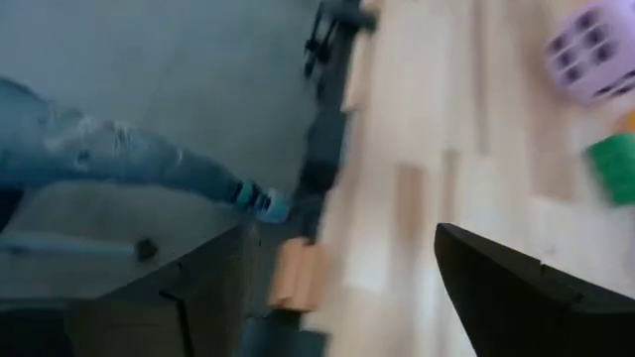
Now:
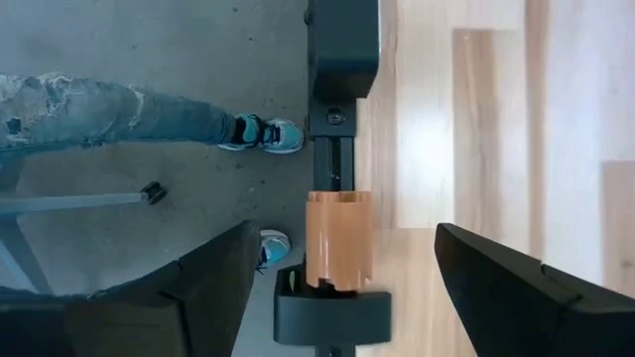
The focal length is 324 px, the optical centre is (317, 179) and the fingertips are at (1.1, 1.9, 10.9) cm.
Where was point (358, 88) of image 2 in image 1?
[329, 183]
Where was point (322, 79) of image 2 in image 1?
[308, 172]
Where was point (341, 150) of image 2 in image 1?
[313, 220]
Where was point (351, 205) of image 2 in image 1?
[312, 251]
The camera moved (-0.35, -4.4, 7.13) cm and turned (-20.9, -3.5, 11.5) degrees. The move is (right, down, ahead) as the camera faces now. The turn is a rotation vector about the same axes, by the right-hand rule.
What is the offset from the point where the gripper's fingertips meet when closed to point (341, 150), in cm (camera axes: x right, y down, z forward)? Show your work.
In image 1: (313, 220)
Lens distortion: small
Without the rotation = (313, 220) rotated by (20.9, 3.5, -11.5) degrees = (329, 99)
Shift in y = 99 - 150 = -51 px
Pixels from centre = 99 - 179 = -80 px
Depth = (focal length · move down - pixels from centre · move ahead) / shift = (324 · (-4.4) - (-80) · 7.13) / (-51) = (-1425.6 - (-570.4)) / (-51) = -855.2 / (-51) = 16.8 cm
Right of the camera = (x - centre x) · depth / focal length = (341 - 317) · 16.8 / 324 = 1.2 cm
Down from the camera = (y - centre y) · depth / focal length = (150 - 179) · 16.8 / 324 = -1.5 cm
Offset = (right, down, depth) - fingertips = (1.2, -1.5, 16.8) - (1.1, 1.9, 10.9) = (0.1, -3.4, 5.9) cm
Is that point where the fingertips would close? no
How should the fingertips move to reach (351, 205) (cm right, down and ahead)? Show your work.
In image 1: (312, 251)
Lens distortion: small
Without the rotation = (312, 251) rotated by (20.9, 3.5, -11.5) degrees = (334, 130)
Shift in y = 130 - 205 = -75 px
Pixels from centre = 130 - 179 = -49 px
Depth = (focal length · move down - pixels from centre · move ahead) / shift = (324 · (-4.4) - (-49) · 7.13) / (-75) = (-1425.6 - (-349.37)) / (-75) = -1076.23 / (-75) = 14.3 cm
Right of the camera = (x - centre x) · depth / focal length = (351 - 317) · 14.3 / 324 = 1.5 cm
Down from the camera = (y - centre y) · depth / focal length = (205 - 179) · 14.3 / 324 = 1.1 cm
Offset = (right, down, depth) - fingertips = (1.5, 1.1, 14.3) - (1.1, 1.9, 10.9) = (0.4, -0.8, 3.4) cm
Is that point where the fingertips would close? no
